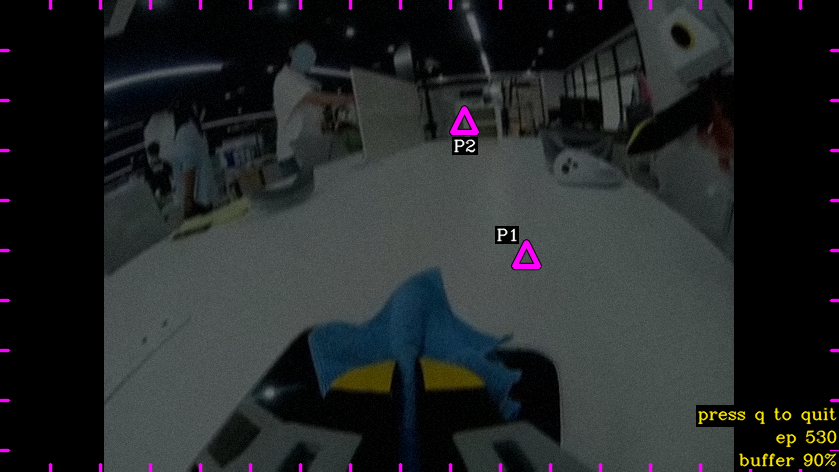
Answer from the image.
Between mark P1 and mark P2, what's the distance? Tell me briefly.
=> About 43.2 in.
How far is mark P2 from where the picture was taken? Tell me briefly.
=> Its depth is about 45.8 in.
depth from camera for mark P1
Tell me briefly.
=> About 9.0 in.
